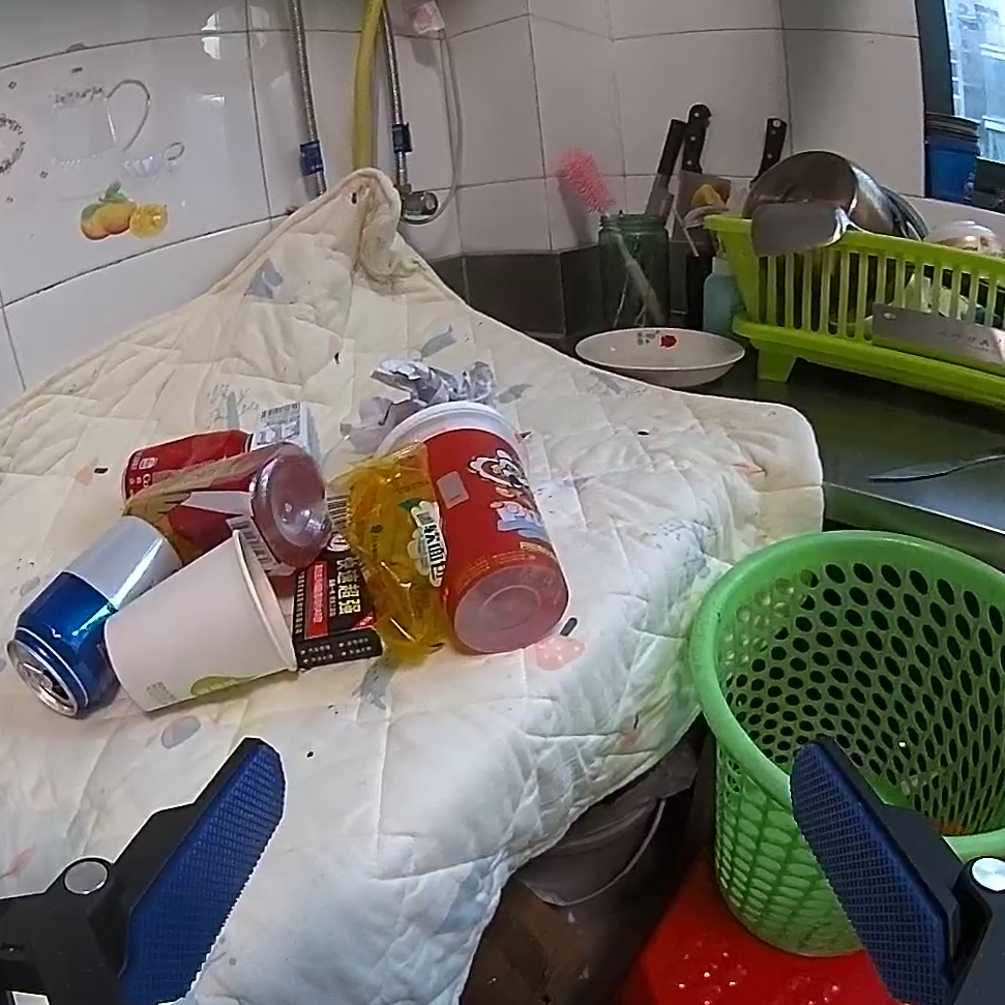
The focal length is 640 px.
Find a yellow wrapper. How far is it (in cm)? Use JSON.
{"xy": [400, 564], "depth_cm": 28.2}
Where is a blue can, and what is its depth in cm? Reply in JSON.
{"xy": [83, 611], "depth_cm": 27.1}
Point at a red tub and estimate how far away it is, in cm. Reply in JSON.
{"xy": [496, 520], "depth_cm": 29.3}
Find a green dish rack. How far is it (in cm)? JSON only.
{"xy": [835, 347], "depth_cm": 56.5}
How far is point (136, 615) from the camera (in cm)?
26.5
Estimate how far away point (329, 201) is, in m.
0.55
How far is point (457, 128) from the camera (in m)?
0.76
